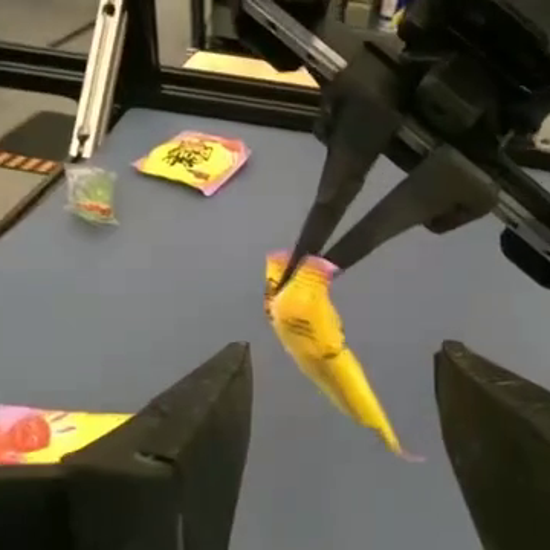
Which is horizontally closer to the right edge of the image, the gummy packet seen at (90, 182) or the yellow packet seen at (301, 312)?
A. the yellow packet
B. the gummy packet
Answer: A
One statement says the gummy packet seen at (90, 182) is right of the image centre; another says it is left. Which should be rejected, the second or the first?
A. the second
B. the first
Answer: B
Of the statements the gummy packet seen at (90, 182) is nearer or the yellow packet seen at (301, 312) is nearer, regarding closeness to the lens, which one holds?
A. the yellow packet is nearer
B. the gummy packet is nearer
Answer: A
Measuring in pixels up from the bottom edge of the photo, is the gummy packet seen at (90, 182) at a lesser height than the yellow packet seen at (301, 312)?
A. no
B. yes
Answer: A
If the photo is trimmed a little at a time from the top, which of the yellow packet seen at (301, 312) or the gummy packet seen at (90, 182) gets cut off first?
A. the gummy packet
B. the yellow packet
Answer: A
